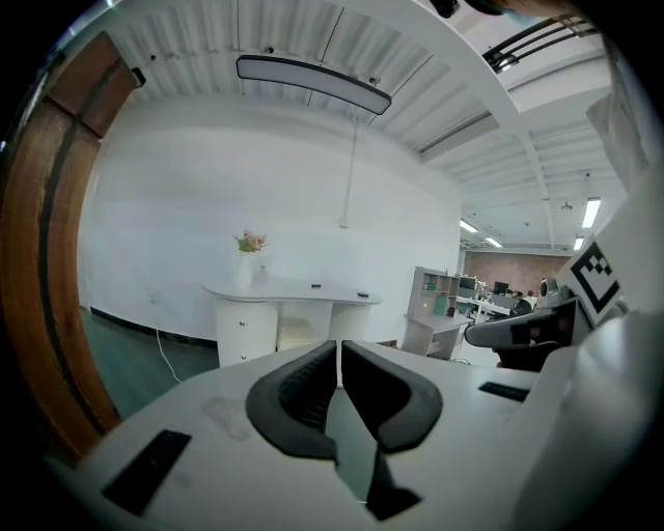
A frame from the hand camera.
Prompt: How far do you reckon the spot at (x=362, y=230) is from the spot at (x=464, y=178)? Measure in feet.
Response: 6.9

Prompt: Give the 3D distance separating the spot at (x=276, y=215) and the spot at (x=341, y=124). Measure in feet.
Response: 3.9

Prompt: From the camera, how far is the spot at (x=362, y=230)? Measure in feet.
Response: 4.8

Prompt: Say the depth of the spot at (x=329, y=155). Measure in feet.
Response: 4.3

